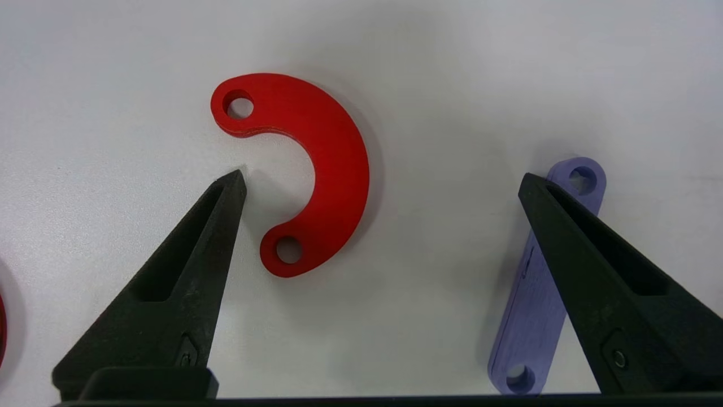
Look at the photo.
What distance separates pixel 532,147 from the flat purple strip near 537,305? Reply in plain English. approx 5.7 cm
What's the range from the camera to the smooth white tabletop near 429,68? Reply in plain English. Estimated at 13.2 cm.
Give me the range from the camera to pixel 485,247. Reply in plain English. Approximately 13.3 cm.
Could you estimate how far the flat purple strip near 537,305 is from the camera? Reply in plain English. Looks like 12.7 cm.
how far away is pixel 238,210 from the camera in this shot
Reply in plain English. 11.9 cm from the camera.
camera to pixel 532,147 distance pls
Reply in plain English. Its depth is about 13.4 cm.
